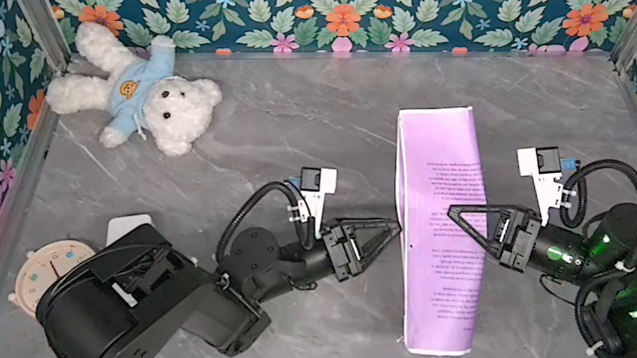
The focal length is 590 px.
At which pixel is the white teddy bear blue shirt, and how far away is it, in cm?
(139, 92), 105.3 cm
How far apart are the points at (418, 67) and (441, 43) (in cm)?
7.9
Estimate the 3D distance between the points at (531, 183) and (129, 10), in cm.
83.1
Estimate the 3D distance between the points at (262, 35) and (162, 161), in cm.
33.9
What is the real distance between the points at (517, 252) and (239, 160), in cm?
54.9
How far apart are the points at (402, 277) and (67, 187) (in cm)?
62.7
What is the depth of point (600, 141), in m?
1.093
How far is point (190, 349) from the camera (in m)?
0.858
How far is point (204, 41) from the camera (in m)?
1.230
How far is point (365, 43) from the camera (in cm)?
124.5
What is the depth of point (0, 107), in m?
1.062
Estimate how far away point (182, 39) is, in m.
1.220
